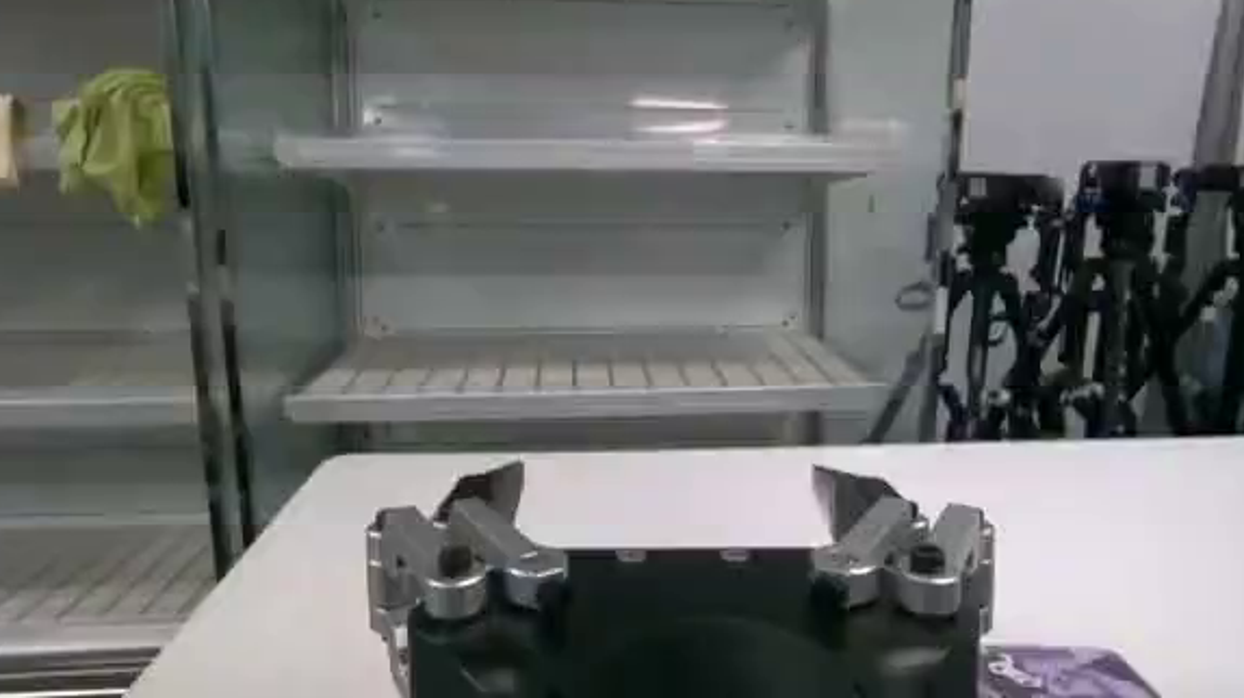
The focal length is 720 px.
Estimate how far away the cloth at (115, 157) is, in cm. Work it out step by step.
Actual span: about 18.4 cm
Edge pixels: (106, 73), (122, 213)
Apparent span = sqrt((122 - 106)^2 + (213 - 73)^2) = 141 px
Depth = focal length * actual span / apparent span = 720 * 18.4 / 141 = 94.0 cm
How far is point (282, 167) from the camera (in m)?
1.062
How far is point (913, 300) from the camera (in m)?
1.085
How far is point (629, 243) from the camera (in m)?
1.403
